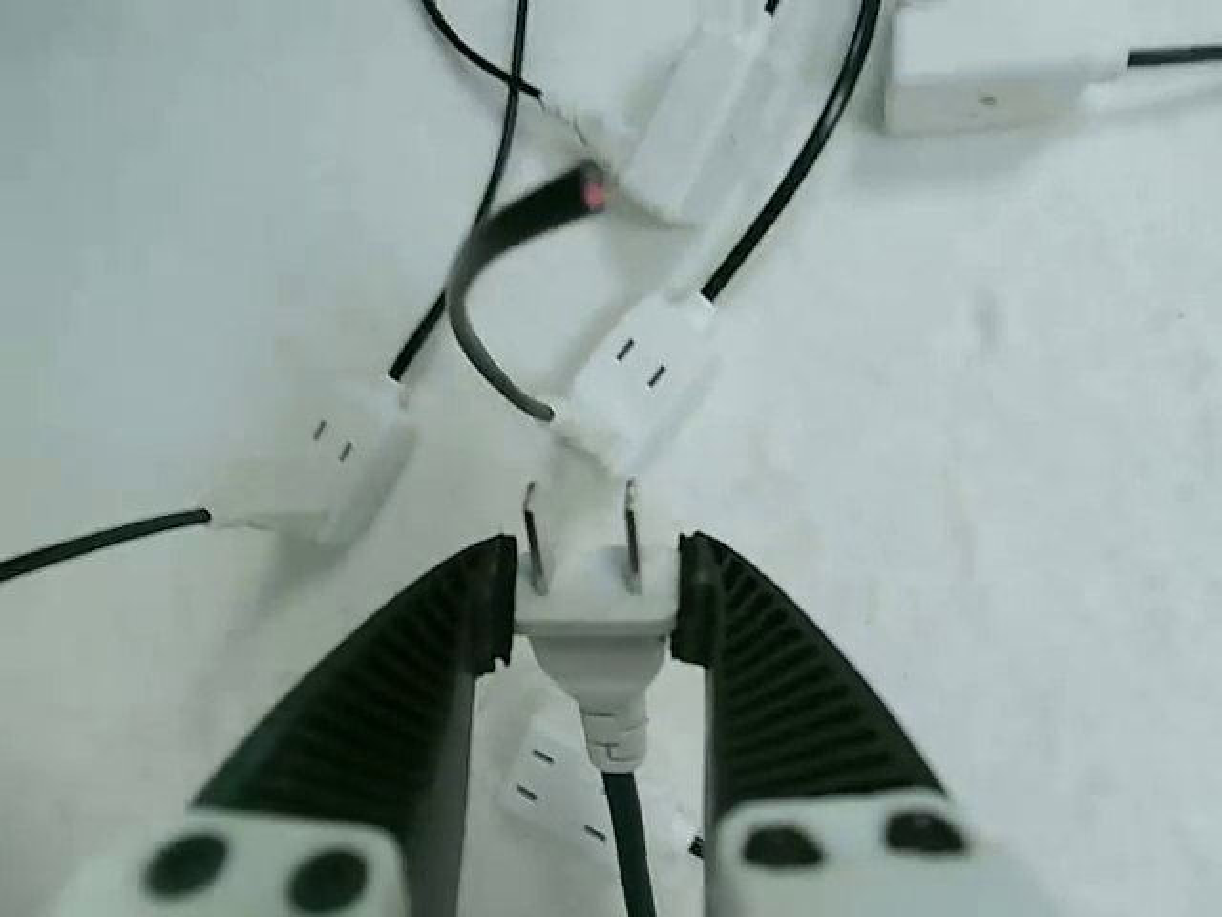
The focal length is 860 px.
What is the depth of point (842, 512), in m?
0.24
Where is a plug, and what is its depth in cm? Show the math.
Location: (652, 367)
Edge pixels: (592, 453), (701, 296)
Apparent span = √((701 - 592)² + (453 - 296)²) = 191 px
Actual span ≈ 5.7 cm
Depth = focal length × actual span / apparent span = 860 × 5.7 / 191 = 25.7 cm
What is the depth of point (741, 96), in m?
0.22
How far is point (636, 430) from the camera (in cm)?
24.8
